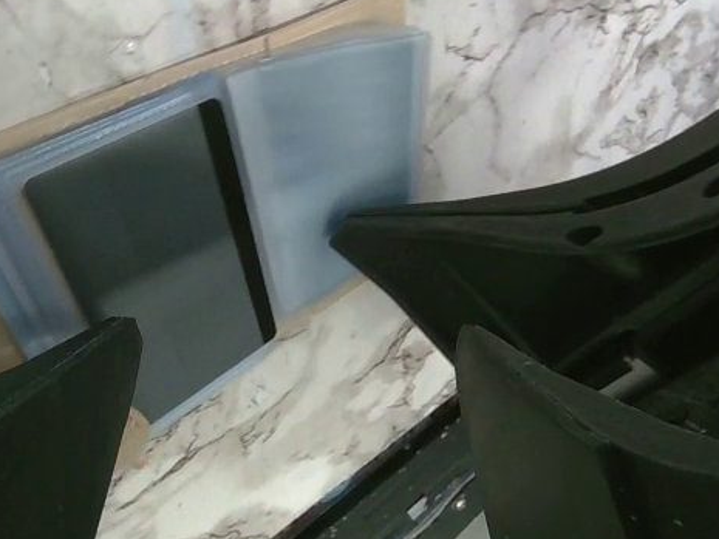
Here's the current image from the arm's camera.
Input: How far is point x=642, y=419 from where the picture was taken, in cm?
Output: 9.0 centimetres
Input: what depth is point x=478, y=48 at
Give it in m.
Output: 0.242 metres
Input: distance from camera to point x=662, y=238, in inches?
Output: 6.0 inches
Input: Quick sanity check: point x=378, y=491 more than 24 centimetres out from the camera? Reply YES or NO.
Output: YES
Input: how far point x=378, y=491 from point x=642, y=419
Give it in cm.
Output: 26.9 centimetres
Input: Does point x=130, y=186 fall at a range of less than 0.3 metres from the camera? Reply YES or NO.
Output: YES
